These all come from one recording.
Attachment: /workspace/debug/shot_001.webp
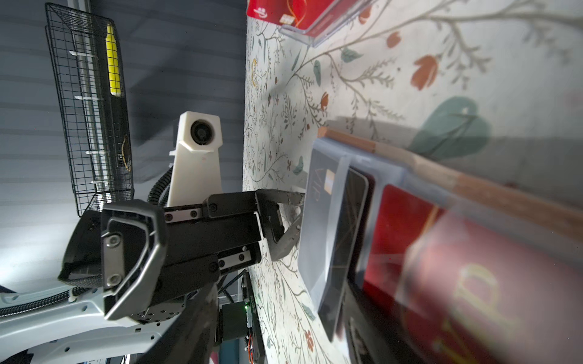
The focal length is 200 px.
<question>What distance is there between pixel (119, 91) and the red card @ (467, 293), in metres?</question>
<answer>That's roughly 0.551 m.</answer>
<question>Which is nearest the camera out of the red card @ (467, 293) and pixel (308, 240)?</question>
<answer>It looks like the red card @ (467, 293) is nearer.</answer>
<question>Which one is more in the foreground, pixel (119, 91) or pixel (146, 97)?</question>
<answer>Looks like pixel (119, 91).</answer>
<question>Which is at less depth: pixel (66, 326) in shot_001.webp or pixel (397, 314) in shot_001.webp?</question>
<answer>It looks like pixel (397, 314) in shot_001.webp is nearer.</answer>
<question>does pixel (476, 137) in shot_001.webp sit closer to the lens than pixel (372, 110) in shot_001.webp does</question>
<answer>Yes</answer>
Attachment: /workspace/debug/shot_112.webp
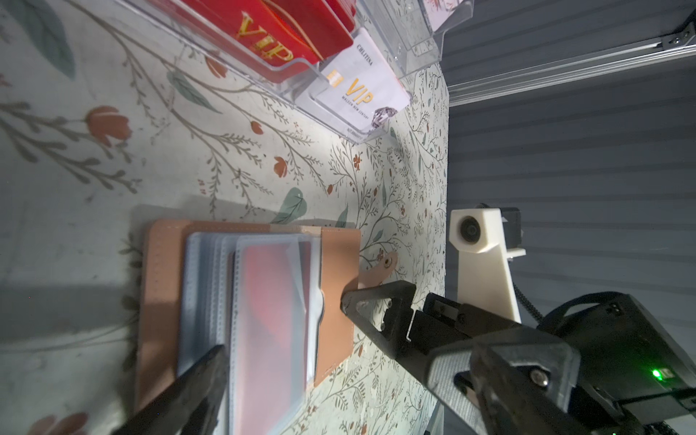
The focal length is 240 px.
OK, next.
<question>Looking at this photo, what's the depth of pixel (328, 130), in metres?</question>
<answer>It's about 0.192 m away.</answer>
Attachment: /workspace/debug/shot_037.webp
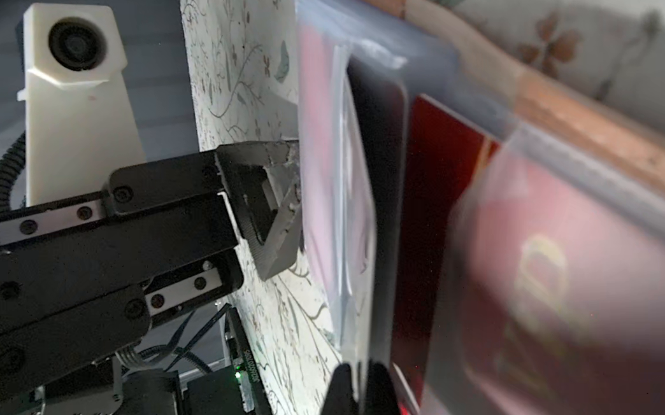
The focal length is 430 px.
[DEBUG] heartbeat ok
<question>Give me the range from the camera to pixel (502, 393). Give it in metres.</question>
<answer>Pixel (502, 393) sits about 0.078 m away.</answer>
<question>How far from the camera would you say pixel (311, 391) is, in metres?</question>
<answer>Pixel (311, 391) sits about 0.269 m away.</answer>
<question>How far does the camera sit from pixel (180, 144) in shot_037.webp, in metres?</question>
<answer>It's about 0.666 m away.</answer>
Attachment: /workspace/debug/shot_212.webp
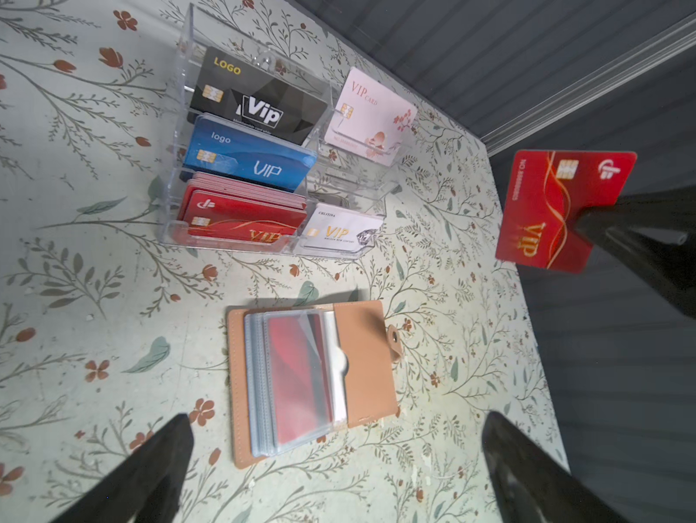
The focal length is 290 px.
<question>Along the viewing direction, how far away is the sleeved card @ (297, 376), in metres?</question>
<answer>Its depth is about 0.235 m.</answer>
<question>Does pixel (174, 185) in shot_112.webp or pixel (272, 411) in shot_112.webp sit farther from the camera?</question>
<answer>That would be pixel (272, 411) in shot_112.webp.</answer>
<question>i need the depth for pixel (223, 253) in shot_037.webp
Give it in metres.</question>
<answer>It's 0.228 m away.</answer>
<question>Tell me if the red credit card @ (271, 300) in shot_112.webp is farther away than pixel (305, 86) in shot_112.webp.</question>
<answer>No</answer>
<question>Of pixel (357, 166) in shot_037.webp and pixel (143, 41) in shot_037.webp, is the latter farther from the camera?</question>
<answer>Yes</answer>
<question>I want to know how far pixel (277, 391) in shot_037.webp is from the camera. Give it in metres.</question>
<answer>0.377 m.</answer>
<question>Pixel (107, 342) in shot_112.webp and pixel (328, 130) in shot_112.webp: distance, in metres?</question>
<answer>Approximately 0.164 m.</answer>
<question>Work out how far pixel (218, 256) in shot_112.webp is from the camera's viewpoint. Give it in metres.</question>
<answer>Estimated at 0.100 m.</answer>
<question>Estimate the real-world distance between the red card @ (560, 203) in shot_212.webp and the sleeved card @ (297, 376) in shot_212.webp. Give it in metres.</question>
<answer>0.213 m</answer>
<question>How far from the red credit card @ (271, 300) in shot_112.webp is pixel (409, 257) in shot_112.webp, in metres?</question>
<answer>Just about 0.282 m.</answer>
